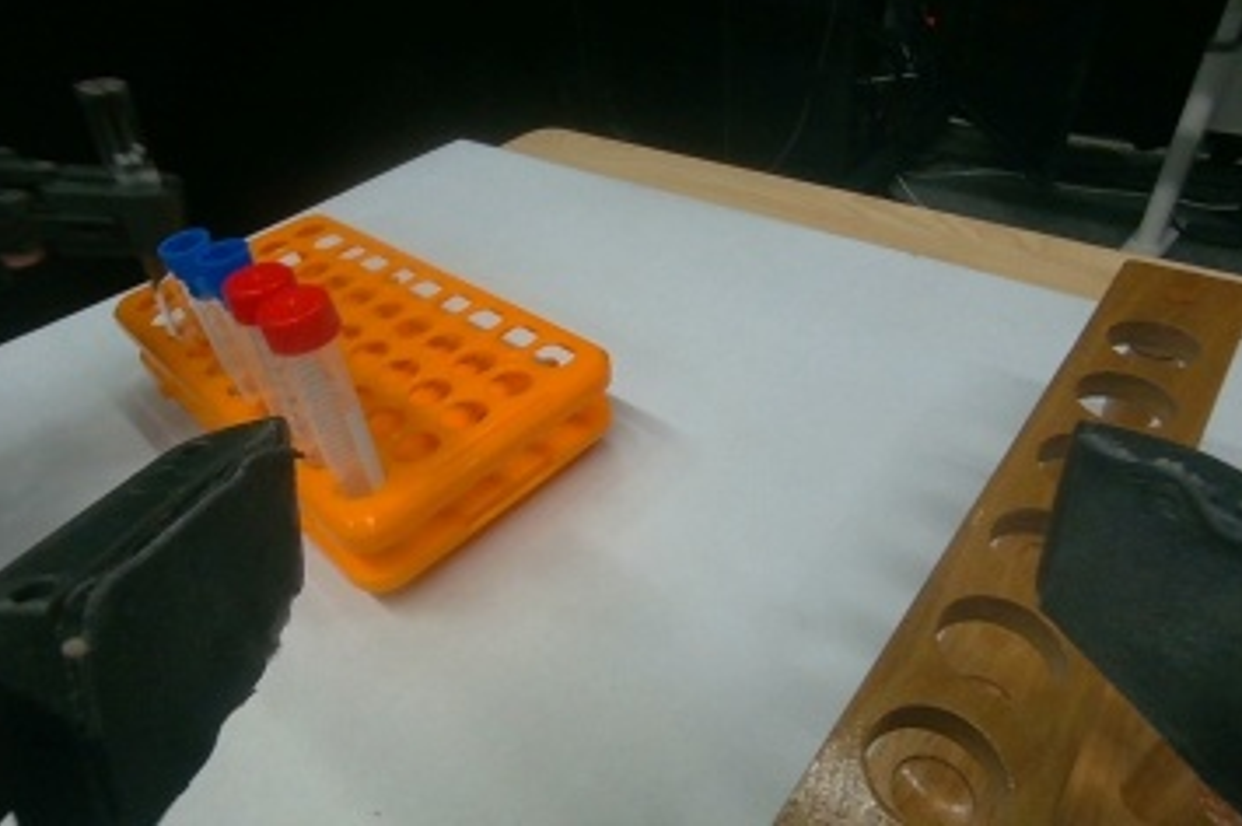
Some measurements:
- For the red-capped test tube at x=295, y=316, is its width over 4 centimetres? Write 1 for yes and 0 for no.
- 0
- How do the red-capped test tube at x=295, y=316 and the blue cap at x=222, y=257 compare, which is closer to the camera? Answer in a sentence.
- That would be the red-capped test tube.
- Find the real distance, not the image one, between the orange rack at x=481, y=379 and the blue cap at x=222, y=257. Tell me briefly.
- Best guess: 10.0 centimetres.
